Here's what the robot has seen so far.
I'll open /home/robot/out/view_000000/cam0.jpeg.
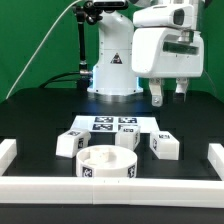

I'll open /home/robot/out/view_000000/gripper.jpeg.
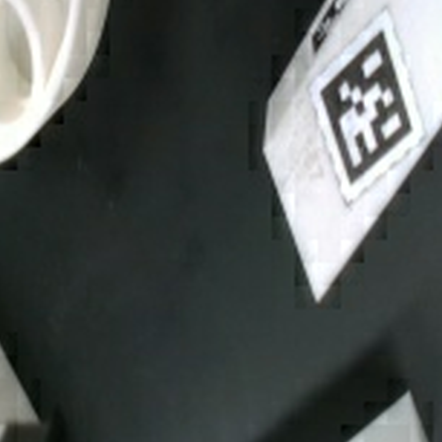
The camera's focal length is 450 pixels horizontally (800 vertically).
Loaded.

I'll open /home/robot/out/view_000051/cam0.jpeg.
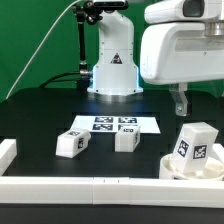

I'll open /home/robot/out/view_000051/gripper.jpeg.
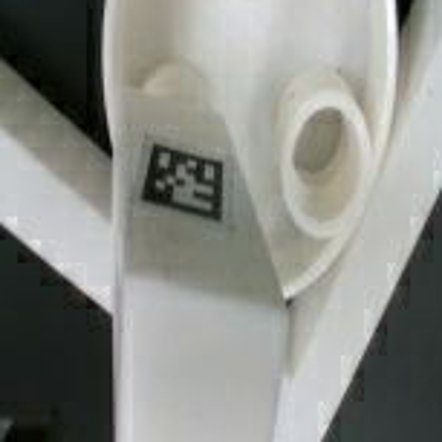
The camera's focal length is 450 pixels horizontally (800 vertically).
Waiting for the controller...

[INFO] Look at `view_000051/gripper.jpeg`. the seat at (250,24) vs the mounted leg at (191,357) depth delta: 7.5 centimetres.
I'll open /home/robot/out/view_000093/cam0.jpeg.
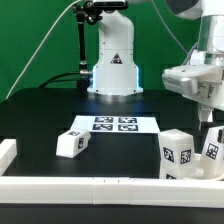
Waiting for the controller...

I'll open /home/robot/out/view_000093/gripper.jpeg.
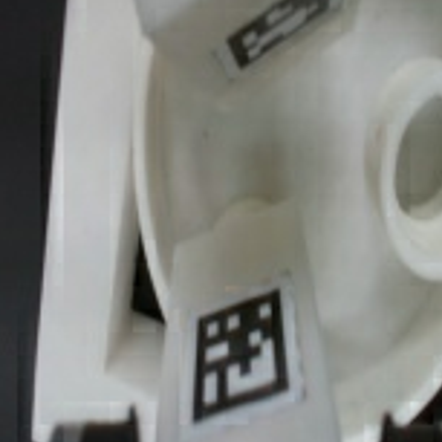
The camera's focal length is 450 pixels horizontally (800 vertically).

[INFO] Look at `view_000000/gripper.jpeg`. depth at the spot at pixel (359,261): 18.5 centimetres.
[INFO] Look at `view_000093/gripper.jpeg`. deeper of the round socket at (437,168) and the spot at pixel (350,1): The round socket at (437,168).
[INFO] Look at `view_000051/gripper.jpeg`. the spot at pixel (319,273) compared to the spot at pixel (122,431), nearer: The spot at pixel (122,431).
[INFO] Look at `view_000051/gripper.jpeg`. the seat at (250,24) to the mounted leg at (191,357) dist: 9.7 centimetres.
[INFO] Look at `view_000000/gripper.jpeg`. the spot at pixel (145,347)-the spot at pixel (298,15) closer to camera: The spot at pixel (298,15).
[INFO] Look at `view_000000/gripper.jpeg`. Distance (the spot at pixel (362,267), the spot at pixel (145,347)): 9.7 centimetres.
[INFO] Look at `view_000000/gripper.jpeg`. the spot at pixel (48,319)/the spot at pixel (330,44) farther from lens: The spot at pixel (48,319).
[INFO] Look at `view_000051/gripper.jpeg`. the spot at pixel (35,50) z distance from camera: 18.7 centimetres.
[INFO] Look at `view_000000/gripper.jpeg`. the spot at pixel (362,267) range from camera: 18.5 centimetres.
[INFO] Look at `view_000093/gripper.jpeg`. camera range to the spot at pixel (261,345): 9.9 centimetres.
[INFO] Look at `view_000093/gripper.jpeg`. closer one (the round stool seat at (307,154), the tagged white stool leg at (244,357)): The tagged white stool leg.
